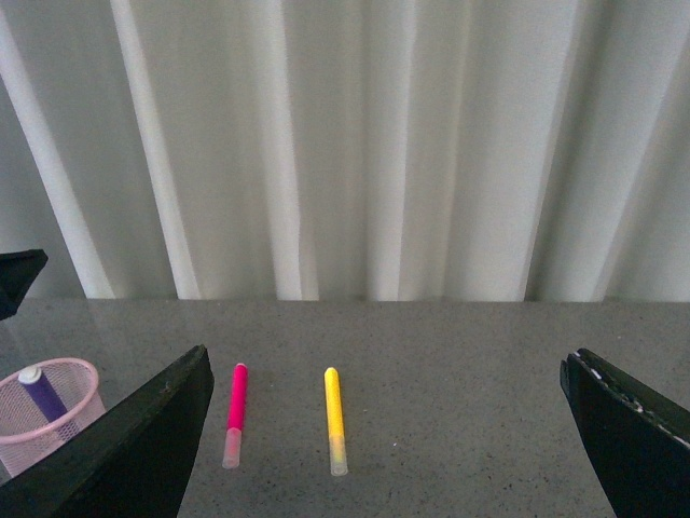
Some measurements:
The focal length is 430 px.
At what distance from the camera does the yellow marker located at 336,422 appear? No need to be exact. Reply in plain English.
About 43 centimetres.

What's the camera's distance to the pink cup located at 76,378? No need to be exact. Reply in plain English.
About 40 centimetres from the camera.

What distance separates the spot at pixel 646,403 from the camera? No need to be exact. Reply in plain English.
I'd say 8 centimetres.

I want to know how far the pink cup located at 76,378 is from the yellow marker located at 336,422. No need to be exact. Reply in plain English.
Close to 25 centimetres.

